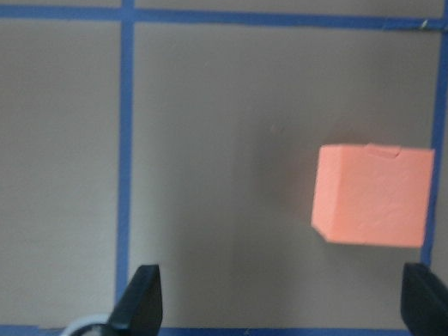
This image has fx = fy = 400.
the orange block at column 371, row 186 camera distance: 9.9 inches
grip width for the orange block at column 371, row 186: 3.1 inches
